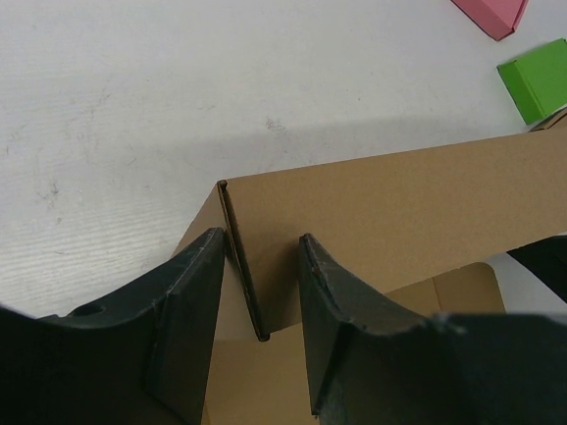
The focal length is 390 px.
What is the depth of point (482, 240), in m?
0.19
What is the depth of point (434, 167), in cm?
19.3
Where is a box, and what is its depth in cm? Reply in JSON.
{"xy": [545, 78], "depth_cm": 50.5}
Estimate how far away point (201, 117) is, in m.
0.34
